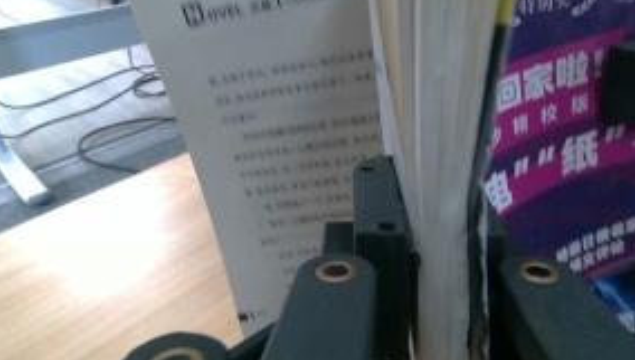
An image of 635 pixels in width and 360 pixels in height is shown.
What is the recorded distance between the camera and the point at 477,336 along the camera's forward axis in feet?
0.24

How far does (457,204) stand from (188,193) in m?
0.40

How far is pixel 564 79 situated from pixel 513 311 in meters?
0.09

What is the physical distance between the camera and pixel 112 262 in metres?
0.38

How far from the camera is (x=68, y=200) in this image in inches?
60.82

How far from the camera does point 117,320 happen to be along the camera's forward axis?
0.33m

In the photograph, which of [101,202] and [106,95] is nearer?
[101,202]

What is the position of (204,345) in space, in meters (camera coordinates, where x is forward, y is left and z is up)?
(0.064, 0.015, -0.022)

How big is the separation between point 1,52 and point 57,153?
344mm

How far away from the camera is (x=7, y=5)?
2.74 meters

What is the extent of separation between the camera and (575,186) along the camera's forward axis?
5.54 inches

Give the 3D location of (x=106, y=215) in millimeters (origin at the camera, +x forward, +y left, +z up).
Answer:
(427, 174, -31)

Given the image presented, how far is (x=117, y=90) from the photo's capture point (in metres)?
2.19

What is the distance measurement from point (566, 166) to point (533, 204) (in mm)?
15

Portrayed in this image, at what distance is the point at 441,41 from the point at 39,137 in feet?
6.79

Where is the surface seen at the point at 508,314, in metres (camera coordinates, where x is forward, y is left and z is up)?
(0.065, -0.027, -0.019)

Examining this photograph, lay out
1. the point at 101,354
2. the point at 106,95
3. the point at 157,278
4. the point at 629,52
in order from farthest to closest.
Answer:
the point at 106,95 → the point at 157,278 → the point at 101,354 → the point at 629,52

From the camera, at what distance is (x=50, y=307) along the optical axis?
34.3 cm

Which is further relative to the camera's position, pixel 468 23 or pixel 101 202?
pixel 101 202

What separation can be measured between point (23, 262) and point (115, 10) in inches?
66.82

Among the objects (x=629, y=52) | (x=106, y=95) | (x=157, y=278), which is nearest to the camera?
(x=629, y=52)

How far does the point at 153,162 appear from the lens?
1711 mm

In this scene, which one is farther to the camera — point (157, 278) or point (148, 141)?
point (148, 141)
